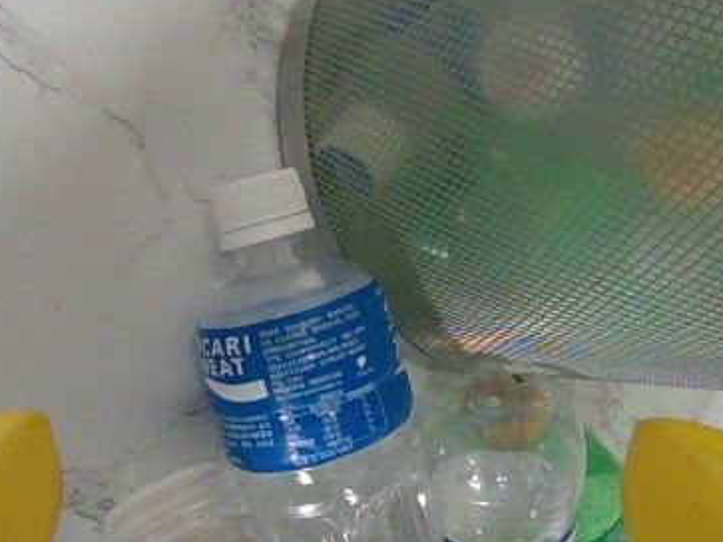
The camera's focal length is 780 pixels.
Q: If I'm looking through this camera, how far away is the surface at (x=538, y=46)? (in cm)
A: 21.6 cm.
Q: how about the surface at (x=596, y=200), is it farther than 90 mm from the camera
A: Yes.
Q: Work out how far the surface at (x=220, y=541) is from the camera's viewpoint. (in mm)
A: 226 mm.
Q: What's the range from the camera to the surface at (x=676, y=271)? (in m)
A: 0.211 m.
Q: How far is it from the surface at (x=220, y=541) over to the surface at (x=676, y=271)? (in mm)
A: 147 mm.
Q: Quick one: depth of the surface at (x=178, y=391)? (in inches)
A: 10.5 in.
